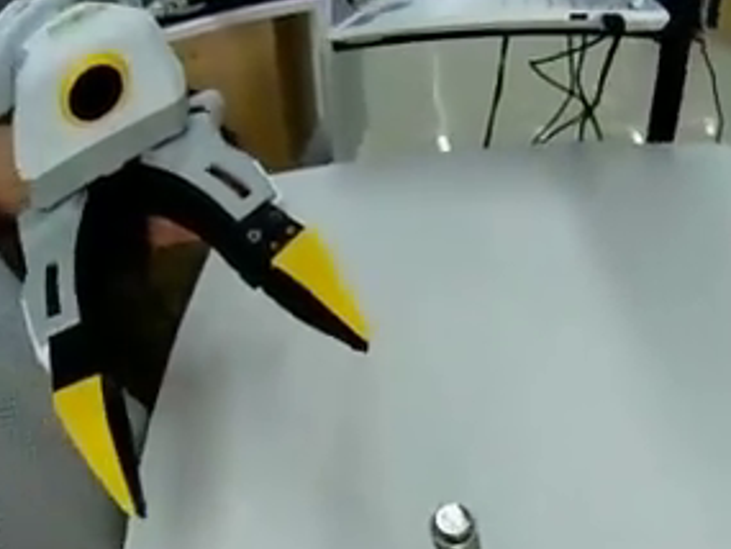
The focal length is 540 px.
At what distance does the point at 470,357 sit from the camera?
294 mm

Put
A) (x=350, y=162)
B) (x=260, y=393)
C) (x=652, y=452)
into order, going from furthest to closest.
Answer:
(x=350, y=162) → (x=260, y=393) → (x=652, y=452)

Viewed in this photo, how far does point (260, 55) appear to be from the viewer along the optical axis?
6.520ft

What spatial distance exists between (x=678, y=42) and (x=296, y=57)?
1.910 m

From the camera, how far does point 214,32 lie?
1.933 metres

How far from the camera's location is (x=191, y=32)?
1936mm

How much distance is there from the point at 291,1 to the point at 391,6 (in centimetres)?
156.1

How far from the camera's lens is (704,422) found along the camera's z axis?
22.6 centimetres

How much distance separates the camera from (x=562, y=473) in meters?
0.224

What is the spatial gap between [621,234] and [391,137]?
2.339 m

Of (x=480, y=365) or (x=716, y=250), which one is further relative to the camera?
(x=716, y=250)

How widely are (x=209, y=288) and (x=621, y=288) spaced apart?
0.962 feet

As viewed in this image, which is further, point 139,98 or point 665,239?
point 665,239

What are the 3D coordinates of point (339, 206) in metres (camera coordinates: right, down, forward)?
(-0.023, -0.057, 0.463)

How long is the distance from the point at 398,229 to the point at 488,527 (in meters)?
0.251

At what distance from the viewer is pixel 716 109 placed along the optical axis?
2573 mm

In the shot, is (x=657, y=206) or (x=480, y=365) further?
(x=657, y=206)

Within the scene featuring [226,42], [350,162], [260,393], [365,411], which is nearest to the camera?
[365,411]

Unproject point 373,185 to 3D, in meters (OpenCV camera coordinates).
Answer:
(0.004, -0.078, 0.484)

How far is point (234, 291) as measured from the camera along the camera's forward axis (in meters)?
0.392

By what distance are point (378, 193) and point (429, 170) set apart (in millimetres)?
57

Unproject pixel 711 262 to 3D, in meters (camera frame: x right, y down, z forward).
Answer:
(0.240, -0.015, 0.327)

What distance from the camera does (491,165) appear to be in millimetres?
485
